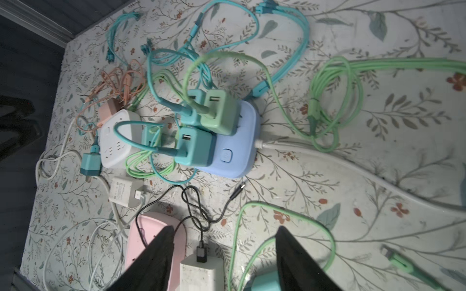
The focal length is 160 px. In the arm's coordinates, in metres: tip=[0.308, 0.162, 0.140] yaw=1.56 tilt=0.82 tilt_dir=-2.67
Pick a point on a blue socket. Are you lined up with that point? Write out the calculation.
Blue socket: at (232, 153)
Going straight down, the gripper lands at: (267, 207)
Offset right in the image ≈ -0.035 m
Offset up in the image ≈ 0.062 m
Image right, in the arm's axes = (cos(yaw), sin(yaw)) = (cos(1.56), sin(1.56)) = (0.011, 1.000)
Image up, in the arm's axes = (-sin(yaw), cos(yaw)) = (-1.000, 0.011)
Move = offset right × image right + offset up × image up = -0.035 × (0.011, 1.000) + 0.062 × (-1.000, 0.011) = (-0.062, -0.034) m
New position = tip + move = (0.308, 0.162) + (-0.062, -0.034) = (0.246, 0.128) m
Distance to move = √((-0.062)² + (-0.034)²) = 0.071 m
Lined up (within 0.02 m)? 0.071 ≥ 0.02, so no
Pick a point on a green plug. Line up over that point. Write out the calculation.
Green plug: at (219, 116)
Going straight down, the gripper lands at: (267, 207)
Offset right in the image ≈ -0.029 m
Offset up in the image ≈ 0.092 m
Image right, in the arm's axes = (cos(yaw), sin(yaw)) = (cos(1.56), sin(1.56)) = (0.011, 1.000)
Image up, in the arm's axes = (-sin(yaw), cos(yaw)) = (-1.000, 0.011)
Move = offset right × image right + offset up × image up = -0.029 × (0.011, 1.000) + 0.092 × (-1.000, 0.011) = (-0.092, -0.028) m
New position = tip + move = (0.308, 0.162) + (-0.092, -0.028) = (0.216, 0.134) m
Distance to move = √((-0.092)² + (-0.028)²) = 0.096 m
Lined up to begin with (within 0.02 m)? 0.096 ≥ 0.02, so no
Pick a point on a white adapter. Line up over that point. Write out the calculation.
White adapter: at (201, 274)
Going straight down, the gripper lands at: (267, 207)
Offset right in the image ≈ -0.080 m
Offset up in the image ≈ -0.075 m
Image right, in the arm's axes = (cos(yaw), sin(yaw)) = (cos(1.56), sin(1.56)) = (0.011, 1.000)
Image up, in the arm's axes = (-sin(yaw), cos(yaw)) = (-1.000, 0.011)
Move = offset right × image right + offset up × image up = -0.080 × (0.011, 1.000) + (-0.075) × (-1.000, 0.011) = (0.074, -0.081) m
New position = tip + move = (0.308, 0.162) + (0.074, -0.081) = (0.382, 0.081) m
Distance to move = √(0.074² + (-0.081)²) = 0.110 m
Lined up to begin with (within 0.02 m)? 0.110 ≥ 0.02, so no
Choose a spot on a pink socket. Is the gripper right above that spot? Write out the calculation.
Pink socket: at (154, 225)
Going straight down, the gripper lands at: (267, 207)
Offset right in the image ≈ -0.166 m
Offset up in the image ≈ -0.030 m
Image right, in the arm's axes = (cos(yaw), sin(yaw)) = (cos(1.56), sin(1.56)) = (0.011, 1.000)
Image up, in the arm's axes = (-sin(yaw), cos(yaw)) = (-1.000, 0.011)
Move = offset right × image right + offset up × image up = -0.166 × (0.011, 1.000) + (-0.030) × (-1.000, 0.011) = (0.028, -0.166) m
New position = tip + move = (0.308, 0.162) + (0.028, -0.166) = (0.336, -0.004) m
Distance to move = √(0.028² + (-0.166)²) = 0.168 m
Lined up (within 0.02 m)? 0.168 ≥ 0.02, so no
